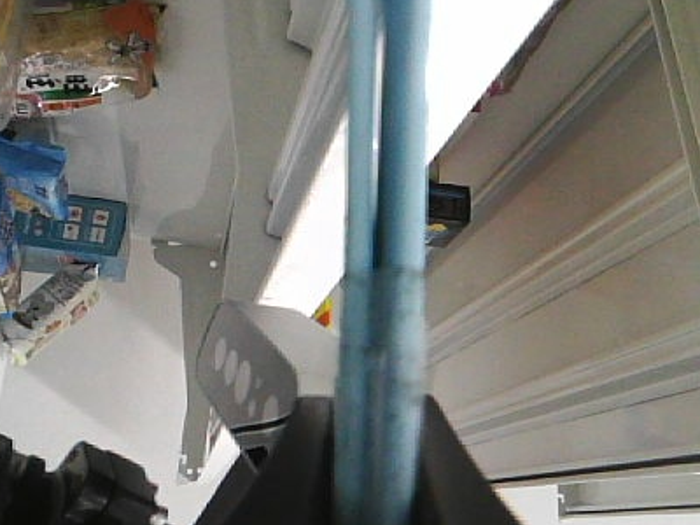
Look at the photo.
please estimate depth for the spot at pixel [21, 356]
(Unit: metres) 1.190 m
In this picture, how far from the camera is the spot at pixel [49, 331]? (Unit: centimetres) 120.8 cm
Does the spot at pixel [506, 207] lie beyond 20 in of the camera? yes
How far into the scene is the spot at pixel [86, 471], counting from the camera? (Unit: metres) 0.264 m
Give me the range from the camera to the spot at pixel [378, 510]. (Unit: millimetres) 91 mm
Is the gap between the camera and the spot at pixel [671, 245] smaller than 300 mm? no
